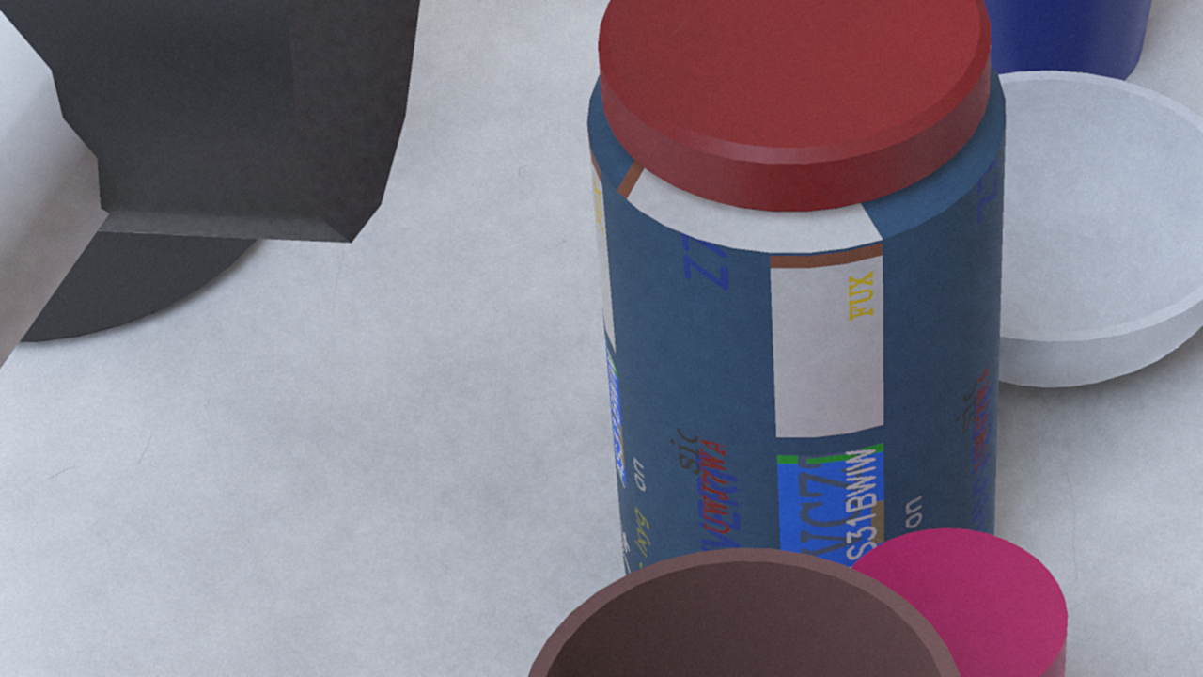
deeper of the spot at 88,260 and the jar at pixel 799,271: spot at 88,260
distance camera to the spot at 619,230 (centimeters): 62.0
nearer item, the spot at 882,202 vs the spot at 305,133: spot at 305,133
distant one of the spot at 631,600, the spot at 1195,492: spot at 1195,492
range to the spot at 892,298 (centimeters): 61.1
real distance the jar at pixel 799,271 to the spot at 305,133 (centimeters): 17.9
